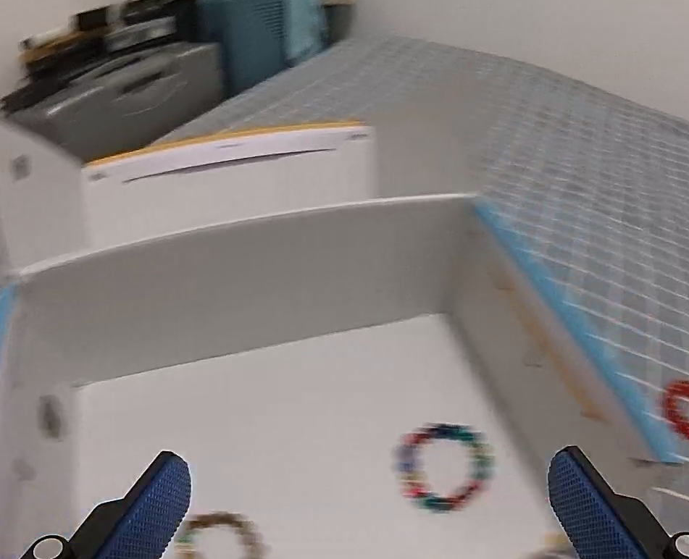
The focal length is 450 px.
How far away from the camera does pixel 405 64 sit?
1.027 metres

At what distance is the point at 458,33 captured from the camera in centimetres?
109.8

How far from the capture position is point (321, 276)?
12.78 inches

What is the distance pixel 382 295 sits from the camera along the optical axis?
1.164 feet

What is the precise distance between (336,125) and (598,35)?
901 millimetres

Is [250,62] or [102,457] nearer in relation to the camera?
[102,457]

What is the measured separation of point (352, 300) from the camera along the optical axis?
350mm

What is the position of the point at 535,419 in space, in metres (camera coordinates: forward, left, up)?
(0.273, -0.130, -0.093)

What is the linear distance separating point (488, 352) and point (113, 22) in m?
0.953

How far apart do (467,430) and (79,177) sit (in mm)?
468

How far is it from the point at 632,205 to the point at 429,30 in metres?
0.815

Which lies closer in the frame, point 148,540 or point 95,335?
point 148,540

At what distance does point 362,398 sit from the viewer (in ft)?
1.050

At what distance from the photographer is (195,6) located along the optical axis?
2.805 ft

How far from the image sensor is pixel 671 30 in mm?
787

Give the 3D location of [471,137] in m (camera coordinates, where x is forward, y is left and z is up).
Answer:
(0.766, -0.227, 0.264)

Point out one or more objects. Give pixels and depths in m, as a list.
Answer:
- white box (263, 410): 0.310 m

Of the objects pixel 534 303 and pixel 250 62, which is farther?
pixel 250 62
